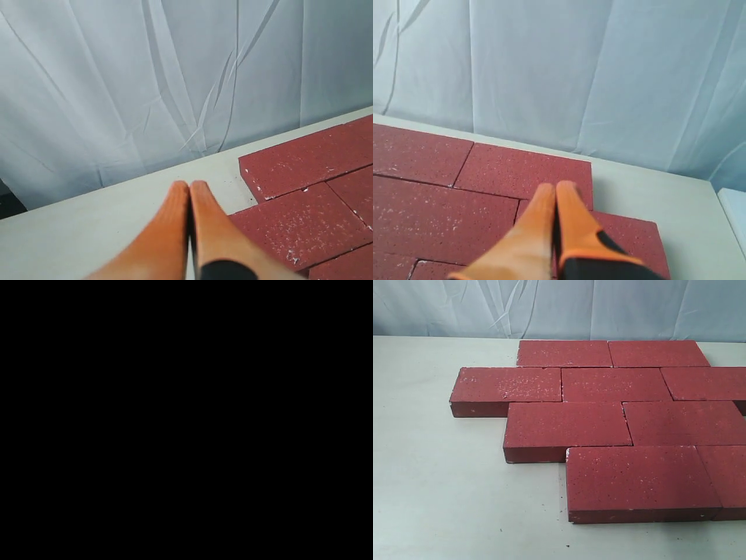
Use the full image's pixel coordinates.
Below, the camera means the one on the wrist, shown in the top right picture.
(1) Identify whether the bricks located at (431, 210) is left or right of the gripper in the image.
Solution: left
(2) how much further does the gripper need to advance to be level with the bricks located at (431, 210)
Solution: 27 cm
